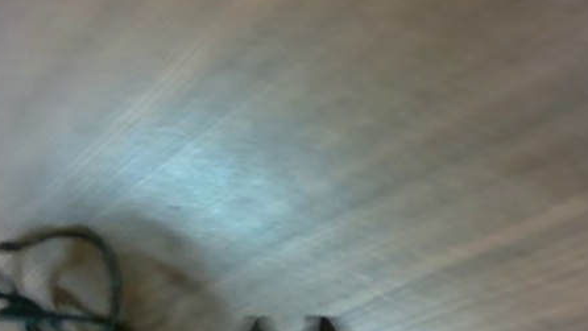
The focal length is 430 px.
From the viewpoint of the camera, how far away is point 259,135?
182mm

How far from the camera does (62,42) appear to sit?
8.51 inches

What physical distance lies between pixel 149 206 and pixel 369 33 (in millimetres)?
135

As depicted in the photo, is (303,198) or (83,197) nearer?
(303,198)

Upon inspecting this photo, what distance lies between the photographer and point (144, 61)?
198 mm

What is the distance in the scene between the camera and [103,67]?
0.209 meters

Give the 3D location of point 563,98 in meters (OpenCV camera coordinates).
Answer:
(0.086, -0.021, 0.136)

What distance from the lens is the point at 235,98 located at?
0.183 meters

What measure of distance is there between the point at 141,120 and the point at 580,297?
0.195m

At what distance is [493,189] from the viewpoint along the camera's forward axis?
149 mm

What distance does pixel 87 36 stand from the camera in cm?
20.9

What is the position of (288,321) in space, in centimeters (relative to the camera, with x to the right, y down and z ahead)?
(-0.3, 7.2, 19.5)

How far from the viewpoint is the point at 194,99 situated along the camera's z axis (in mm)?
191

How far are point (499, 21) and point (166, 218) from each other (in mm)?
165

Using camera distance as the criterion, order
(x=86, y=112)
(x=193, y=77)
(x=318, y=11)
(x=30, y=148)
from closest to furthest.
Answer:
(x=318, y=11) < (x=193, y=77) < (x=86, y=112) < (x=30, y=148)

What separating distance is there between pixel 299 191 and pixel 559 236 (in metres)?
0.096

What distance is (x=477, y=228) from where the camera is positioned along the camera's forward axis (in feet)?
0.506

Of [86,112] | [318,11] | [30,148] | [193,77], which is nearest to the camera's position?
[318,11]

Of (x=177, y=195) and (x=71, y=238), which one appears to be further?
(x=71, y=238)

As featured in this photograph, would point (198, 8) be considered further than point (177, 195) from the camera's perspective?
No

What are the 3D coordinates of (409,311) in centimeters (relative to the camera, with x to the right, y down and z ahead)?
(4.7, 5.9, 17.1)

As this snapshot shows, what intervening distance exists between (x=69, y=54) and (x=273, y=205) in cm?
13.0

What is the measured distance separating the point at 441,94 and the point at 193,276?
0.473 feet
